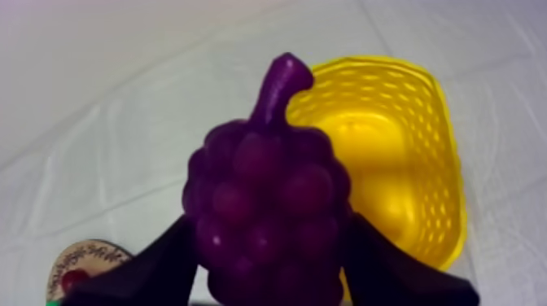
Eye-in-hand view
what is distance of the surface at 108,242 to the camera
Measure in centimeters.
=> It's 41.3 cm away.
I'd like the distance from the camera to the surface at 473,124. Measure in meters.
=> Roughly 0.348 m from the viewpoint.
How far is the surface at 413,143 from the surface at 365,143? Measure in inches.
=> roughly 2.3 in
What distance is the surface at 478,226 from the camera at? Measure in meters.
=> Depth: 0.320 m.
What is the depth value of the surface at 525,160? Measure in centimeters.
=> Looks like 32.1 cm.
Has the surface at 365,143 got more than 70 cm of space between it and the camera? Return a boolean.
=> False
